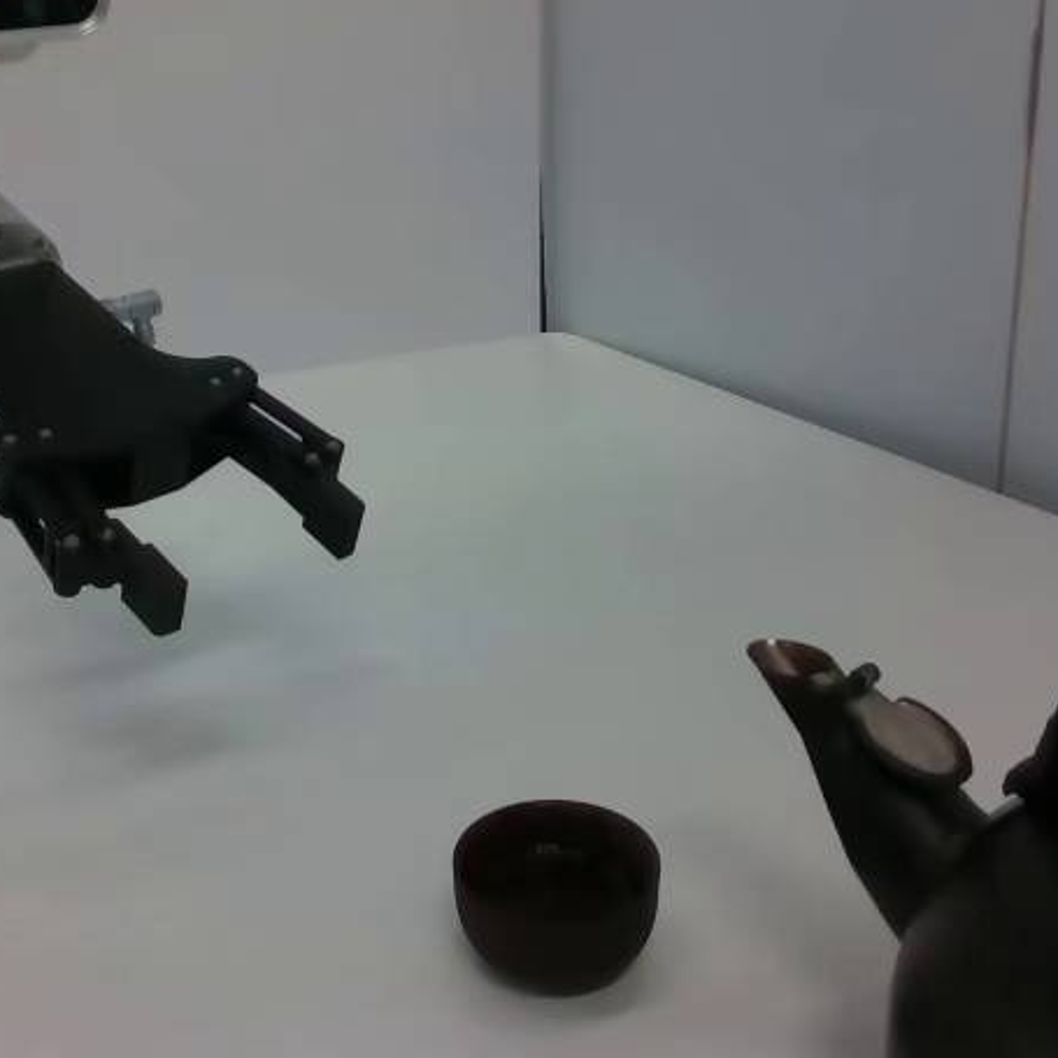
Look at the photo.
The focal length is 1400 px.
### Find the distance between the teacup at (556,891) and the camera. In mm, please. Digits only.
364

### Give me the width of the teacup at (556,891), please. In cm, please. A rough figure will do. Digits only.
5

